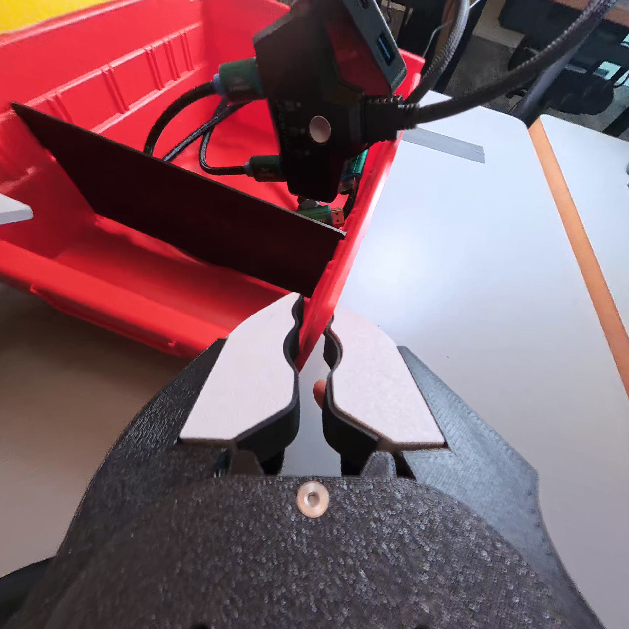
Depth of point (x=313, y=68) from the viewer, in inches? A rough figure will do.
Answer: roughly 5 inches
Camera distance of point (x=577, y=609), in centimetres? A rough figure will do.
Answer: roughly 4 centimetres
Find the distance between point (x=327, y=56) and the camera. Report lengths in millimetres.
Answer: roughly 133 millimetres
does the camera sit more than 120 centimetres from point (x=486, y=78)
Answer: yes
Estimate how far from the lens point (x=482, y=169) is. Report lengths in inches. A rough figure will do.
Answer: roughly 14 inches
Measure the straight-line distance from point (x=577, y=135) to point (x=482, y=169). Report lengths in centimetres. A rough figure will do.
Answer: roughly 23 centimetres
